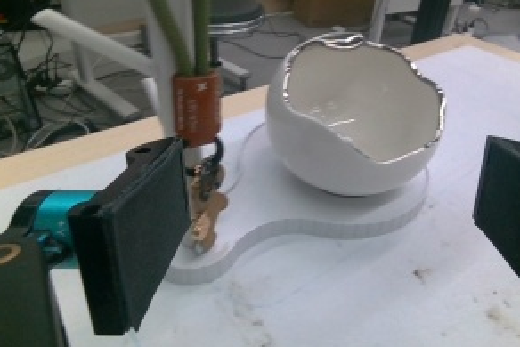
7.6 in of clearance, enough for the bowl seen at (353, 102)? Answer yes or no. Yes
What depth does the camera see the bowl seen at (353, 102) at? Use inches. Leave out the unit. 14.0
